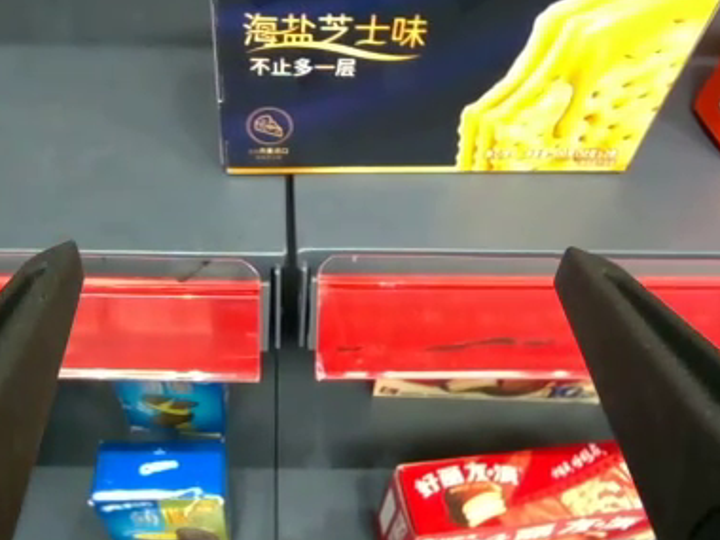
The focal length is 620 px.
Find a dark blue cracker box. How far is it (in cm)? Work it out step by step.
Location: (158, 499)
Edges: (91, 497), (226, 497)
Size in pixels = 226 - 91 = 135 px
True size ≈ 9.6 cm
Distance = focal length * true size / size in pixels = 620 * 9.6 / 135 = 44.1 cm
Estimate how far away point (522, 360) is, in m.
0.223
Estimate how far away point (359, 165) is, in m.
0.237
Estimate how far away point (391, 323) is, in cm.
21.7
